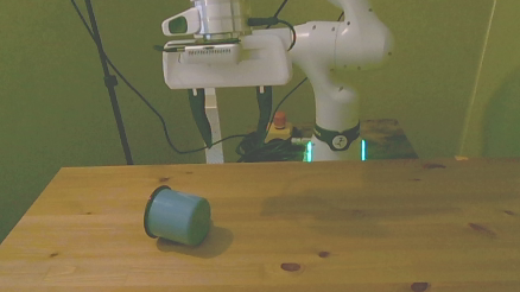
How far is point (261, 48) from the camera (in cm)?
68.0
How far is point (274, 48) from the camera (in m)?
0.673
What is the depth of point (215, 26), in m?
0.655
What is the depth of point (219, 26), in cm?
65.5
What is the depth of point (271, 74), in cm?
68.9
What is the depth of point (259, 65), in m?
0.689
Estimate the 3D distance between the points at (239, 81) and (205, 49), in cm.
6.9
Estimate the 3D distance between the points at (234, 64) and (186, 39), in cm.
7.8
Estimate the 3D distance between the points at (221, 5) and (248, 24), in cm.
5.1
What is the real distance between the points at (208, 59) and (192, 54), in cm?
2.6
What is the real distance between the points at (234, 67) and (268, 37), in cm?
6.9
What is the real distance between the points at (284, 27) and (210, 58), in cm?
12.0
